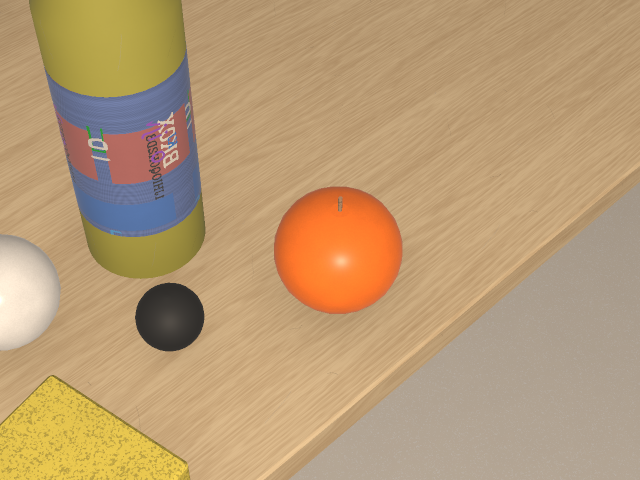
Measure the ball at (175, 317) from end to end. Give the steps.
True span ≈ 3.9 cm
Endpoints: (135, 317), (204, 317)
Apparent span = 204 - 135 = 69 px
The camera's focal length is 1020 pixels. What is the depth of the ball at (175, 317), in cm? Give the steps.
Depth = focal length × true span / apparent span = 1020 × 3.9 / 69 = 57.7 cm
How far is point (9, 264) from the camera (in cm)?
56.0
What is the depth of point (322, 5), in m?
0.818
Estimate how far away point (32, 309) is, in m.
0.564
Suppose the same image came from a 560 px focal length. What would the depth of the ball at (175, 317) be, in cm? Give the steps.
Depth = focal length × true span / apparent span = 560 × 3.9 / 69 = 31.7 cm
